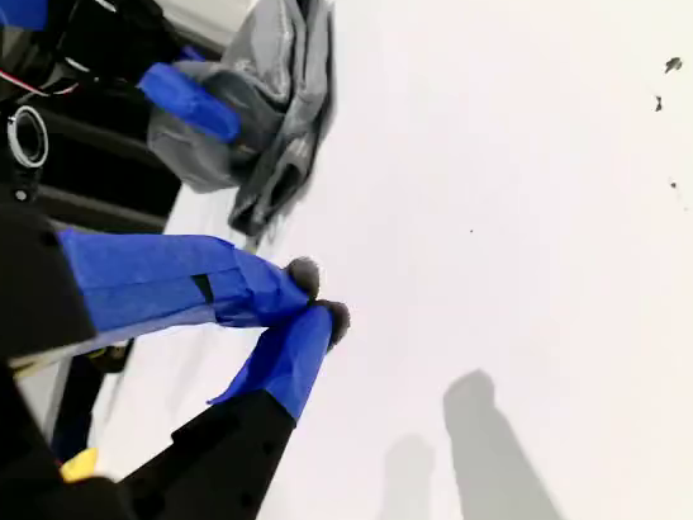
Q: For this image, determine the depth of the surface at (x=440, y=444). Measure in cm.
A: Looks like 14.1 centimetres.
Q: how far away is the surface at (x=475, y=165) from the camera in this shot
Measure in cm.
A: 15.5 centimetres from the camera.
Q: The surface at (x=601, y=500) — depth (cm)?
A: It's about 9.9 centimetres away.
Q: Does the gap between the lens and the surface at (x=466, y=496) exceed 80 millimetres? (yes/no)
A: Yes
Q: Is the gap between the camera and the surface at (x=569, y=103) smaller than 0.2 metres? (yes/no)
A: Yes
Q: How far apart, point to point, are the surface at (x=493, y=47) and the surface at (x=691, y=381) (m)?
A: Looks like 0.108 metres.
